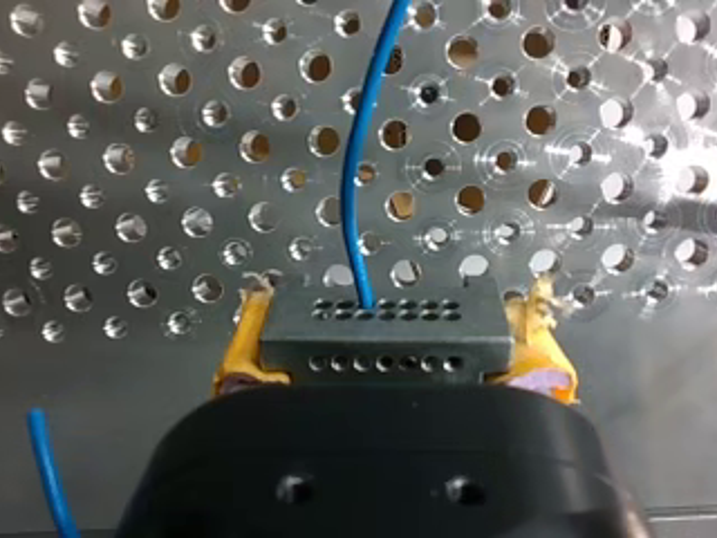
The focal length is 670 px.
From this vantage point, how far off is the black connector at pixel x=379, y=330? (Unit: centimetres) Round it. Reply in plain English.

Around 11 cm.

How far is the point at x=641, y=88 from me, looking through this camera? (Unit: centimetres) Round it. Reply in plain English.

About 18 cm from the camera.

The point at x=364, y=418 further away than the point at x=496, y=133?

No

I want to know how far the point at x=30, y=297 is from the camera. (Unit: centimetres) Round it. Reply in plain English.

That's 21 cm.

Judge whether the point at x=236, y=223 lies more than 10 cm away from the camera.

Yes

